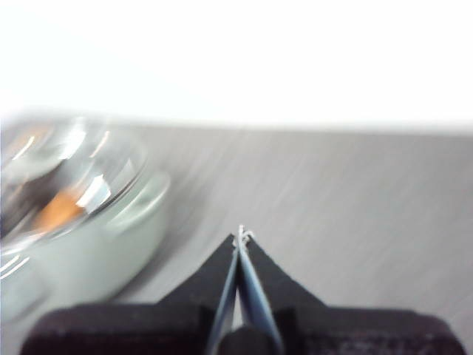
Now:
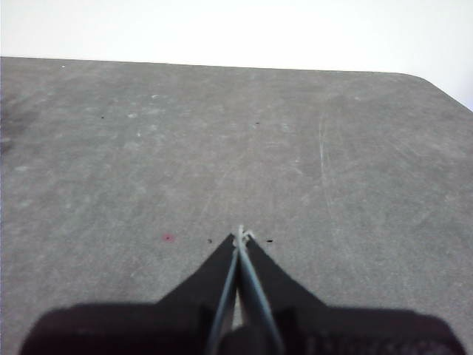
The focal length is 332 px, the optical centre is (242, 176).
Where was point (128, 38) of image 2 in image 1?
[274, 103]
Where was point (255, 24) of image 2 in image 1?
[399, 87]
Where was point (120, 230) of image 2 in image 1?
hidden
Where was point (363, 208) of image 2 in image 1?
out of view
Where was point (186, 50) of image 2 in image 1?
[326, 111]
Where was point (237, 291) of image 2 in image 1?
on the gripper
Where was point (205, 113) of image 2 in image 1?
[346, 191]
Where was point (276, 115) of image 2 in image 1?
[419, 196]
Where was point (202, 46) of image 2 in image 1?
[342, 108]
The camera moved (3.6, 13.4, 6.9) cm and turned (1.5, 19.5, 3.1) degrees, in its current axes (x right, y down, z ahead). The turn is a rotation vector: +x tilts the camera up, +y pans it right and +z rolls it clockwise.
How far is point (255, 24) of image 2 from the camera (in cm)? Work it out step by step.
In image 1: (399, 87)
Lens distortion: small
Without the rotation = (399, 87) rotated by (-1.5, -19.5, -3.1) degrees = (271, 99)
Shift in y = 99 − 24 = 75 px
Pixels from centre = 99 − 176 = -77 px
Depth = (focal length × move down − pixels from centre × move ahead) ÷ shift = (332 × 13.4 − (-77) × 6.9) ÷ 75 = (4448.8 − (-531.3)) ÷ 75 = 4980.1 ÷ 75 = 66.4 cm
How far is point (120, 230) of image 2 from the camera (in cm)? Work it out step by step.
In image 1: hidden, so can't triangulate
Depth by eye ≈ 29.9 cm
